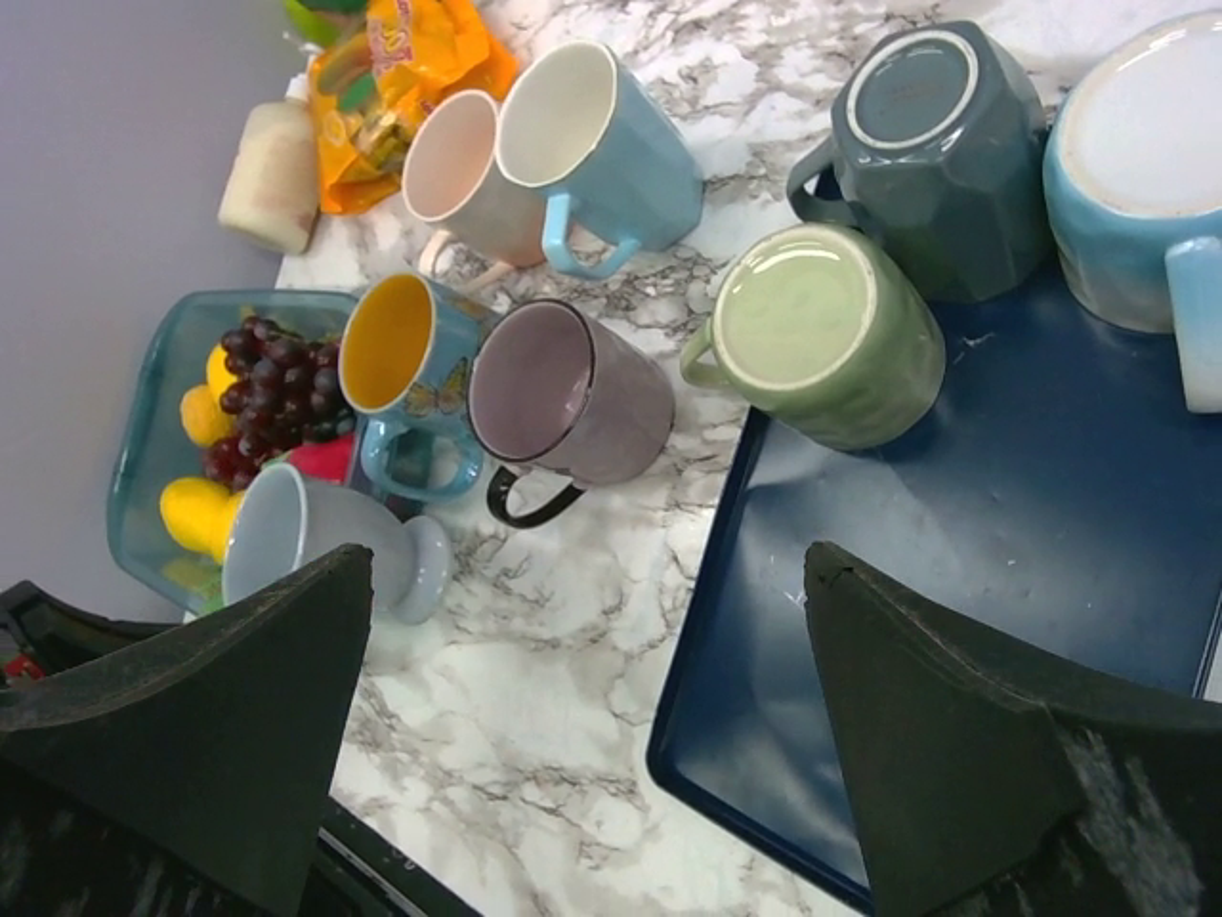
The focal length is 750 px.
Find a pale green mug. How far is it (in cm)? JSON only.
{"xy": [816, 333], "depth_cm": 30.4}
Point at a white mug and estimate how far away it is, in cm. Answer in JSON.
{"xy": [281, 514], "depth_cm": 40.7}
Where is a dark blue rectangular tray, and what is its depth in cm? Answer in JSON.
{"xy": [1051, 505], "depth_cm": 32.0}
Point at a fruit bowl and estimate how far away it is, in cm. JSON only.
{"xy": [159, 453], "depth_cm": 69.8}
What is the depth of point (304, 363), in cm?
54.4
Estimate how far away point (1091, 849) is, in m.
0.06
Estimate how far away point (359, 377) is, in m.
0.45
